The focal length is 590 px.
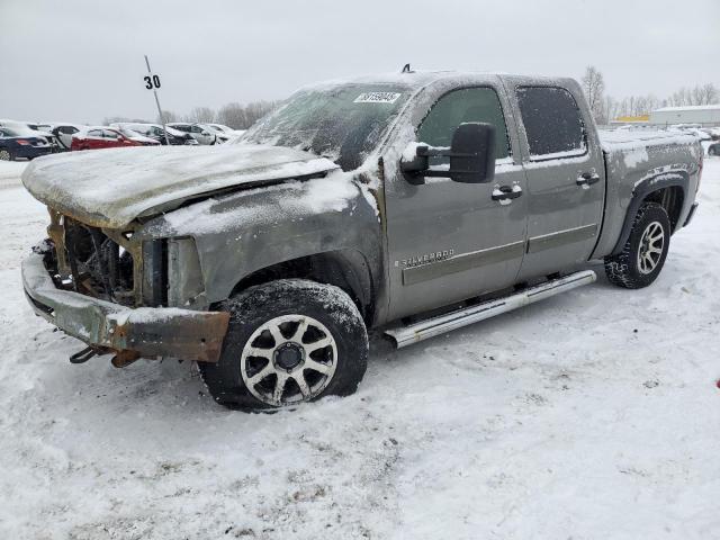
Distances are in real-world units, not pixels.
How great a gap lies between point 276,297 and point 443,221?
1.11 meters

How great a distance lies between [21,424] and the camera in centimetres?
297

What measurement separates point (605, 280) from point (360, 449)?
345 centimetres

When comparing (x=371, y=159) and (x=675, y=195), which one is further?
(x=675, y=195)

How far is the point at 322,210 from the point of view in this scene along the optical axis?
292cm

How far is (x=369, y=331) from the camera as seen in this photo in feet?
12.9

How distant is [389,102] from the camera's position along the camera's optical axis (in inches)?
135

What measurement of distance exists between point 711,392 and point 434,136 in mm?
2071

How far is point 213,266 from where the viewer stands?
2.65m

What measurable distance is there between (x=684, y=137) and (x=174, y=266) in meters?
4.60

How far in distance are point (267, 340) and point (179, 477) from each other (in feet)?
2.45

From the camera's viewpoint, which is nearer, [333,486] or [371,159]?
[333,486]

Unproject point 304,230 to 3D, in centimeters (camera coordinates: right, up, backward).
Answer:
(-27, 19, -286)

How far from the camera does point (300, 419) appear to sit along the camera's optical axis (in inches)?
116

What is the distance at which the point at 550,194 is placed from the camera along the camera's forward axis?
3922 mm

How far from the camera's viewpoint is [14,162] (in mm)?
20641

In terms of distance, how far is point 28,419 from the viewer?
9.91ft

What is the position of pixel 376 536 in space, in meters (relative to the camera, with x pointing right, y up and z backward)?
(0.06, -0.99, -2.20)

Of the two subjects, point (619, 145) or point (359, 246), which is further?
point (619, 145)

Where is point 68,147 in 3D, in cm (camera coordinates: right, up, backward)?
(-1117, 467, -2259)

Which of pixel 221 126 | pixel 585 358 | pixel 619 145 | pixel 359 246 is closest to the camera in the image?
pixel 359 246

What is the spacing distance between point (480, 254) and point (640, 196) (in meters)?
1.82

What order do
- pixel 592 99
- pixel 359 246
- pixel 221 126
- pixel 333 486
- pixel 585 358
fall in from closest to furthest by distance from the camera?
1. pixel 333 486
2. pixel 359 246
3. pixel 585 358
4. pixel 221 126
5. pixel 592 99
